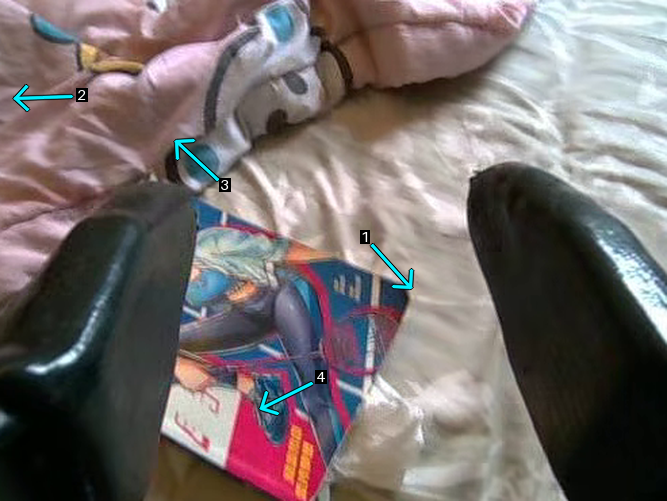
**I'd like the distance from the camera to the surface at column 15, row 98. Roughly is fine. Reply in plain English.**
It's about 0.40 meters away.

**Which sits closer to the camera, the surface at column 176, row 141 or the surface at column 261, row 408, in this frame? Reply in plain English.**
The surface at column 261, row 408 is in front.

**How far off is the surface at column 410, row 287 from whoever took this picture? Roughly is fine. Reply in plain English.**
About 0.37 meters.

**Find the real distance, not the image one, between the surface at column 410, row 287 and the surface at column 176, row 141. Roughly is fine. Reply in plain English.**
Around 0.20 meters.

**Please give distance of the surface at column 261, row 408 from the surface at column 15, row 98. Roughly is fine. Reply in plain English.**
The distance is about 0.29 meters.

